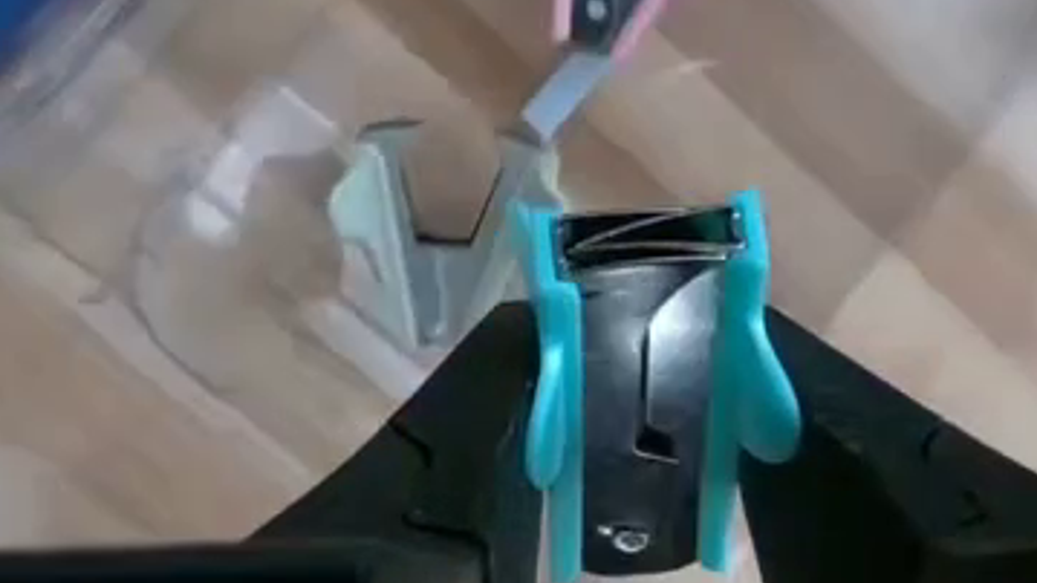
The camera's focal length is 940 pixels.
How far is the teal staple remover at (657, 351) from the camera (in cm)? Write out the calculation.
Physical size ≈ 4.0 cm
Edge pixels: (650, 211), (668, 571)
Size in pixels = √((668 - 650)² + (571 - 211)²) = 360 px
Depth = focal length × physical size / size in pixels = 940 × 4.0 / 360 = 10.4 cm
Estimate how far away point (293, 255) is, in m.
0.229
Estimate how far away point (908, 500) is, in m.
0.062
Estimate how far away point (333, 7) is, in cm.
22.5
